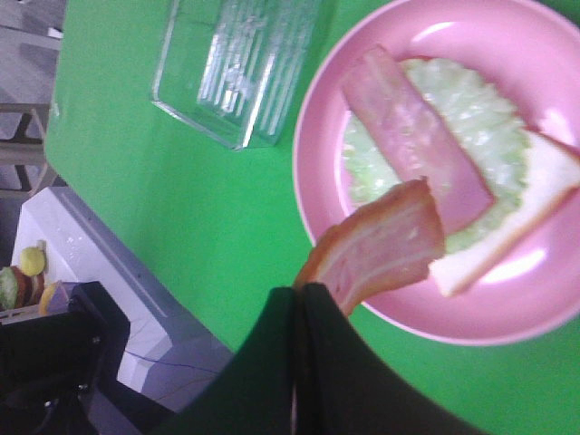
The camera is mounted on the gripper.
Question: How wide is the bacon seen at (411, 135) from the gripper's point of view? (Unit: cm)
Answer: 4.1 cm

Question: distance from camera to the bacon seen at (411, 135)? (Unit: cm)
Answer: 28.0 cm

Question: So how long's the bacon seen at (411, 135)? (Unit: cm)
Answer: 12.7 cm

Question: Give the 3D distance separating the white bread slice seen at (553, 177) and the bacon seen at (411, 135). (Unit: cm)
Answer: 8.0 cm

